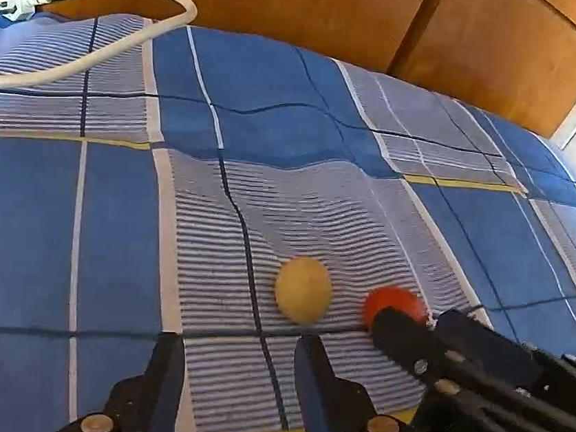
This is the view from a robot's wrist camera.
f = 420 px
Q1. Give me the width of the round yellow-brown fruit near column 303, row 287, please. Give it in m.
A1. 0.025 m.

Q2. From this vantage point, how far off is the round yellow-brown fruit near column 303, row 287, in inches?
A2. 6.9 in.

